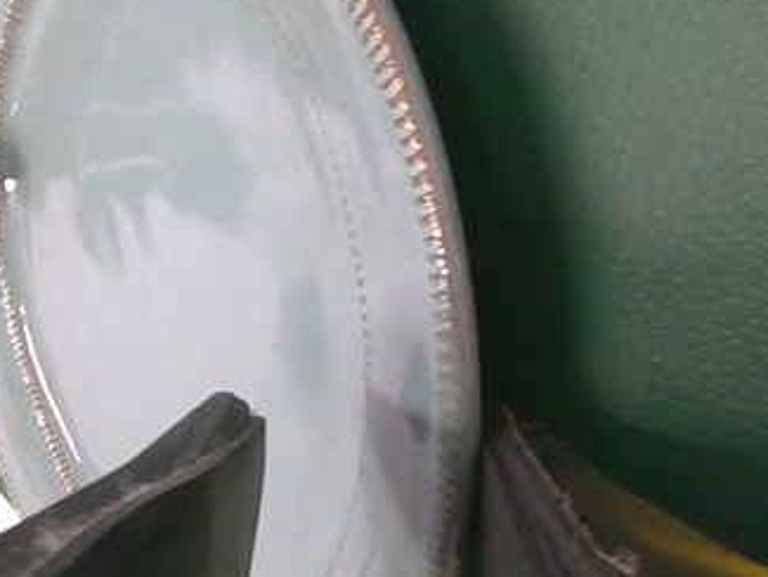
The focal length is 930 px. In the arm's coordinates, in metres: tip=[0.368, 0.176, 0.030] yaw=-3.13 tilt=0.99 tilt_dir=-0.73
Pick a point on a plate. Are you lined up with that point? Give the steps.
Plate: at (183, 98)
Going straight down, the gripper lands at: (383, 407)
Offset right in the picture ≈ -0.071 m
Offset up in the picture ≈ 0.047 m
Picture right, in the arm's axes = (cos(yaw), sin(yaw)) = (cos(-3.13), sin(-3.13)) = (-1.000, -0.012)
Picture up, in the arm's axes = (-sin(yaw), cos(yaw)) = (0.012, -1.000)
Move = offset right × picture right + offset up × picture up = -0.071 × (-1.000, -0.012) + 0.047 × (0.012, -1.000) = (0.072, -0.046) m
New position = tip + move = (0.368, 0.176) + (0.072, -0.046) = (0.440, 0.130) m
Distance to move = √(0.072² + (-0.046)²) = 0.085 m
Lined up (within 0.02 m)? 0.085 ≥ 0.02, so no
